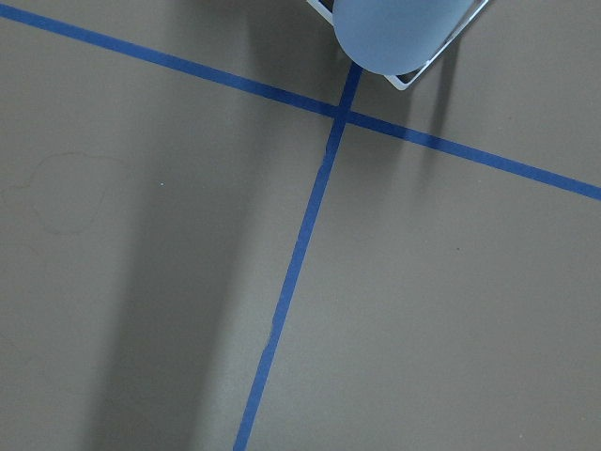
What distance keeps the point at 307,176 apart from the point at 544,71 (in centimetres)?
21.3

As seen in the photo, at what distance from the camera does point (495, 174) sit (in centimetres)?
36.0

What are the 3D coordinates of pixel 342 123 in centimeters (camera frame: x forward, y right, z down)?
(35.7, 3.4, -8.3)

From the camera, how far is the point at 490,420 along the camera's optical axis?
1.222 ft

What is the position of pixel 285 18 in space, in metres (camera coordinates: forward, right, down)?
(0.351, -0.012, -0.167)

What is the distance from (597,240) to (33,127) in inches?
18.87

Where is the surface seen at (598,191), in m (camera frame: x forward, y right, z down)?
(0.362, 0.250, -0.027)

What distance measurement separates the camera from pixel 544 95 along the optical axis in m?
0.357

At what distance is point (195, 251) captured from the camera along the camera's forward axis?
36.2 centimetres

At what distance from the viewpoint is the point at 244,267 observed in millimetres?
363

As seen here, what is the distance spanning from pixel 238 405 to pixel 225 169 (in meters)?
0.201

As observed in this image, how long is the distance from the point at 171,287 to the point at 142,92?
0.162 m

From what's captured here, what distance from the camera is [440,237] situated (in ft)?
1.191

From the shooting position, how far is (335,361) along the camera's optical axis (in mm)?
368

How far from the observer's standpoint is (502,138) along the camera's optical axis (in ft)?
1.176

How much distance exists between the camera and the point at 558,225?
1.191ft

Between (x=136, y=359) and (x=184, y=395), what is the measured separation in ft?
0.166

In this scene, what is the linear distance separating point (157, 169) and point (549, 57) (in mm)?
336
